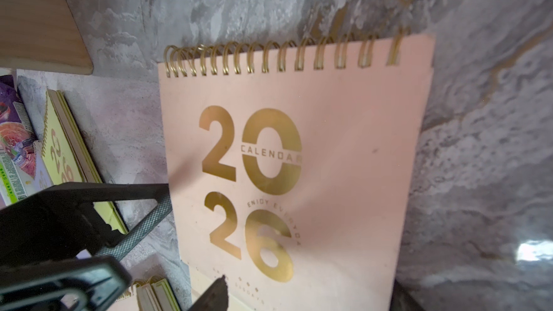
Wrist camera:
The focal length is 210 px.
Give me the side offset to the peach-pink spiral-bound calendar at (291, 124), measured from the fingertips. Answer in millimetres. left 5 mm
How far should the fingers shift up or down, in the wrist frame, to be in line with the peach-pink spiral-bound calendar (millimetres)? up 63 mm
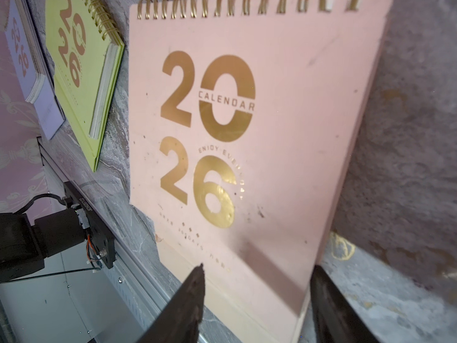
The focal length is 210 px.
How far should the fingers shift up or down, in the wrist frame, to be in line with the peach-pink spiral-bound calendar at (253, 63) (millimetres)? up 82 mm
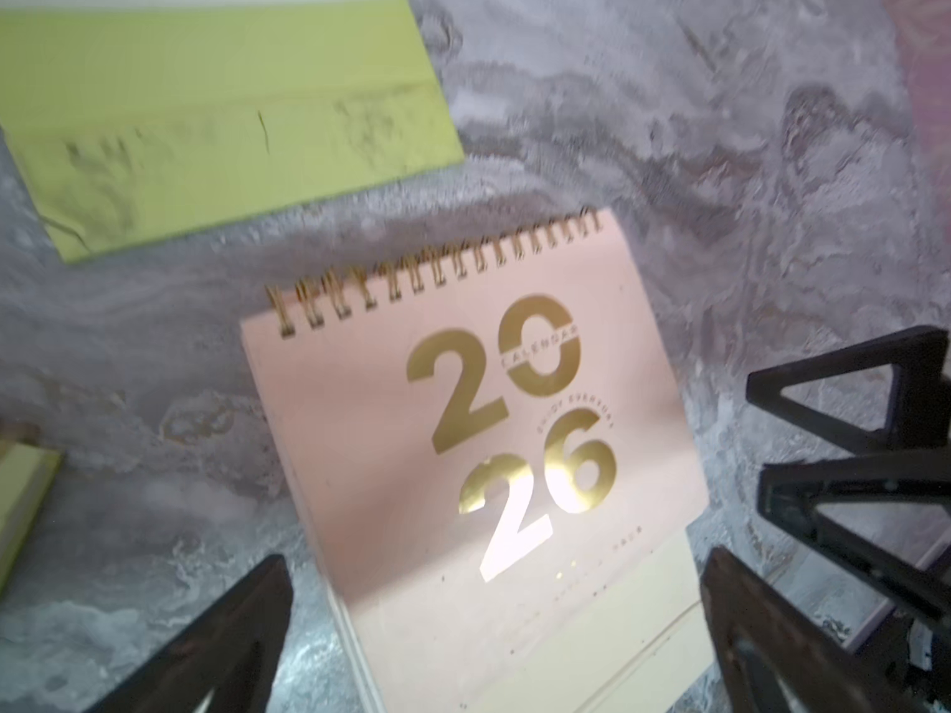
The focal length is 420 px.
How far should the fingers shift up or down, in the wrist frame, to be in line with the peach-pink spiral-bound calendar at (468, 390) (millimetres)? up 4 mm
